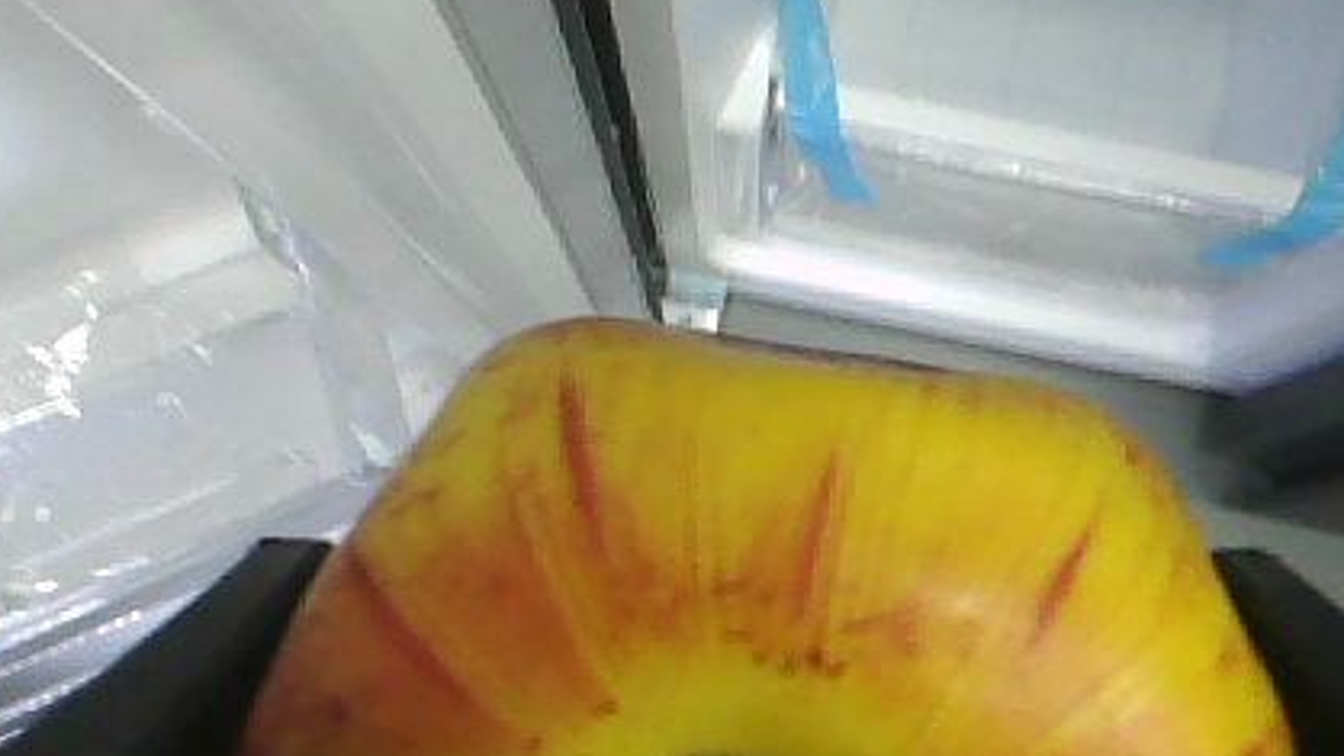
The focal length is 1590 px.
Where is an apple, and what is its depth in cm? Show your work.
Position in the image: (753, 715)
Edge pixels: (255, 704), (1274, 704)
Size in pixels = 1274 − 255 = 1019 px
True size ≈ 6.1 cm
Distance = focal length × true size / size in pixels = 1590 × 6.1 / 1019 = 9.5 cm
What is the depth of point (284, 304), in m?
0.390
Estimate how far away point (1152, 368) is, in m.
1.043
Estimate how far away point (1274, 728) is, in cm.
9.6
